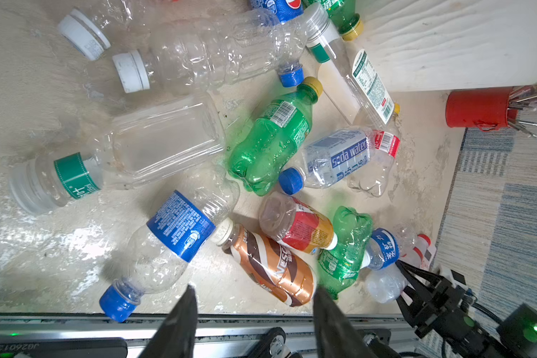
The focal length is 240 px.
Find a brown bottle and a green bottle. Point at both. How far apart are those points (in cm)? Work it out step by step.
Brown bottle: at (273, 268), depth ≈ 28.8 cm
Green bottle: at (262, 154), depth ≈ 26.6 cm
Offset across the image ≈ 12.9 cm
Depth offset = 28.8 − 26.6 = 2.2 cm
Straight-line distance = √(offset across the image² + depth offset²) = √(12.9² + 2.2²) = 13.1 cm
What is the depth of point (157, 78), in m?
0.208
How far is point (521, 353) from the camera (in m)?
0.344
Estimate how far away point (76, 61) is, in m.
0.211
